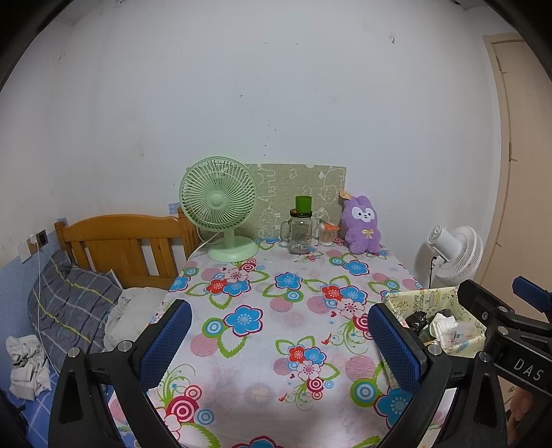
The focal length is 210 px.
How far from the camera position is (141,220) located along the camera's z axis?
0.73 metres

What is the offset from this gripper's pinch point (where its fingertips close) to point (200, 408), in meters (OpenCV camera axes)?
(-0.119, 0.221, 0.102)

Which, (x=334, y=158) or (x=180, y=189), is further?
(x=334, y=158)

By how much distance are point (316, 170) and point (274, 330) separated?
56.9 centimetres

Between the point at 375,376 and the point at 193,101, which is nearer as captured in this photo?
the point at 375,376

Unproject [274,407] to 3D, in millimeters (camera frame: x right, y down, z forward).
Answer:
(-7, 249, 245)

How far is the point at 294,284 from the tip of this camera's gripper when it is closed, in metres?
0.43

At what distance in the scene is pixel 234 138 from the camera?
67.5cm

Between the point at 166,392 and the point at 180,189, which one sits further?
the point at 180,189

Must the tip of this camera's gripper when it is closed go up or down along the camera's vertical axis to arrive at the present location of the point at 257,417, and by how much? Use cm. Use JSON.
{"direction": "down", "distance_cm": 22.2}

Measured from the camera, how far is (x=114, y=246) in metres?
0.77

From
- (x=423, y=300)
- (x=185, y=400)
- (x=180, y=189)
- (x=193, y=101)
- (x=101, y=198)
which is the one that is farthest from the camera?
(x=101, y=198)

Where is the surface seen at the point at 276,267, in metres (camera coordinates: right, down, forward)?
(-0.005, 0.080, 0.628)

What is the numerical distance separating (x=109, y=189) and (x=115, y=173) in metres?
0.08

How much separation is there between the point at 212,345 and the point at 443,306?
49.3 centimetres

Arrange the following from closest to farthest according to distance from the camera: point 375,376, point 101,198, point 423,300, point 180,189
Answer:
point 375,376 → point 423,300 → point 180,189 → point 101,198

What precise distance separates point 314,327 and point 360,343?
10.0 cm

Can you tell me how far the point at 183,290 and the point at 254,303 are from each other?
7.81 inches

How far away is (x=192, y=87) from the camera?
22.68 inches

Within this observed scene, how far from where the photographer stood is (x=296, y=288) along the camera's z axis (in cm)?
52.9

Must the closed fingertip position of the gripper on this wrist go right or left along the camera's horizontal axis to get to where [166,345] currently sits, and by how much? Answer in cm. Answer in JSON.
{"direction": "left", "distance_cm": 5.0}

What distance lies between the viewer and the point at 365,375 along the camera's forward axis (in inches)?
11.38

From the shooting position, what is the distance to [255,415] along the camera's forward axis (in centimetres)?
23.2

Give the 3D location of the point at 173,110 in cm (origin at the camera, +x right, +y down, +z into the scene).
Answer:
(-38.7, -48.4, 60.7)

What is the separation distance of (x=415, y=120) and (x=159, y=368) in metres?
1.01

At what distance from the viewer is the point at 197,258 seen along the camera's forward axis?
0.67m

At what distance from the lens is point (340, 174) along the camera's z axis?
2.437ft
